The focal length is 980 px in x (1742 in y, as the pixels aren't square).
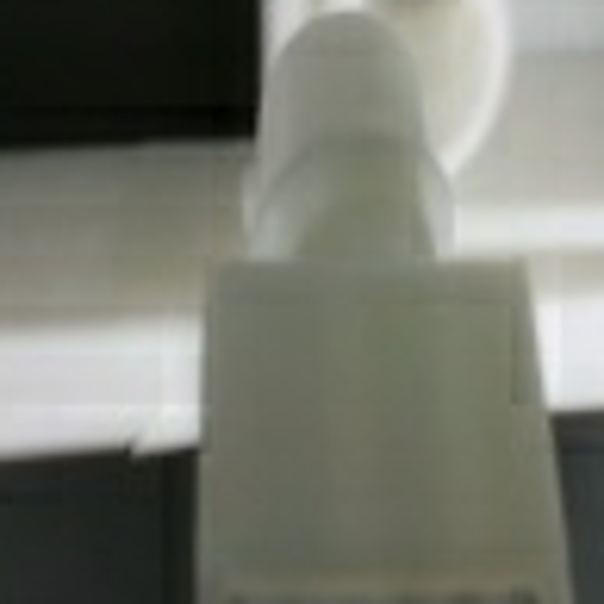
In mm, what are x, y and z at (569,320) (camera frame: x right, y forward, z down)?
(54, 196, 2)

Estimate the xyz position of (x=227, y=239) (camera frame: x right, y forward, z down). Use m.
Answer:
(-0.015, 0.204, -0.007)

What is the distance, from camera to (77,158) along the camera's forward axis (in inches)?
8.39

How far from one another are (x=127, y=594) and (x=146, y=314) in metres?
0.098

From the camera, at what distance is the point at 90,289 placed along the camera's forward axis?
0.199m

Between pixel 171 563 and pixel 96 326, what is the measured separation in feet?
0.292

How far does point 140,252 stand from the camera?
0.665ft

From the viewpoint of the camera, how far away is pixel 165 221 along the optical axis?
206 mm

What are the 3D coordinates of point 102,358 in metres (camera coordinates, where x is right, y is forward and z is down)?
(-0.040, 0.198, 0.006)

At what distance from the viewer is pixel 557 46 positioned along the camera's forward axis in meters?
0.201

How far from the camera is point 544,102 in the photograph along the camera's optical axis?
0.198 meters

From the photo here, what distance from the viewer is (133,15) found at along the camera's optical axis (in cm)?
20.0

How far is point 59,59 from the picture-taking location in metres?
0.204

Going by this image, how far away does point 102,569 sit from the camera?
27.7 centimetres
